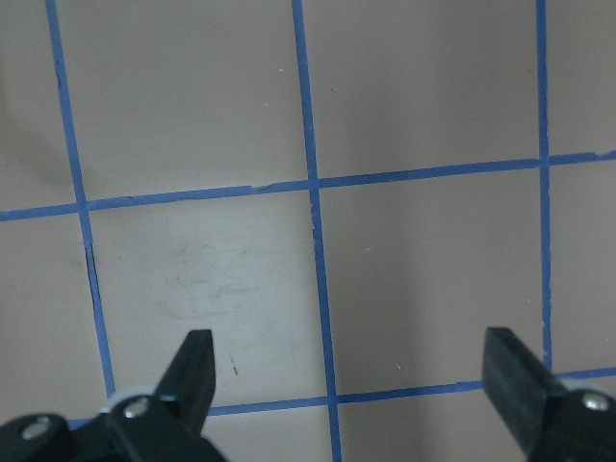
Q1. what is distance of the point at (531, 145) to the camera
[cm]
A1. Estimated at 46.0 cm.

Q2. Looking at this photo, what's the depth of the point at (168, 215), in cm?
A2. Looks like 46.4 cm.

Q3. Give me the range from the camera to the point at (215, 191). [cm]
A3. The point at (215, 191) sits about 46.2 cm away.

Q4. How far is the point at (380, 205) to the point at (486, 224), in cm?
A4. ~11.3 cm

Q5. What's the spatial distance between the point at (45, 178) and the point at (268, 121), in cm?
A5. About 23.4 cm, straight-line.

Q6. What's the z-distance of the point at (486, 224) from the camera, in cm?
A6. 47.1 cm, roughly.

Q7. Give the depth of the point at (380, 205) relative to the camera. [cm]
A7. It's about 46.6 cm away.

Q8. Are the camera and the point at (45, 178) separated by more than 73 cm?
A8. No

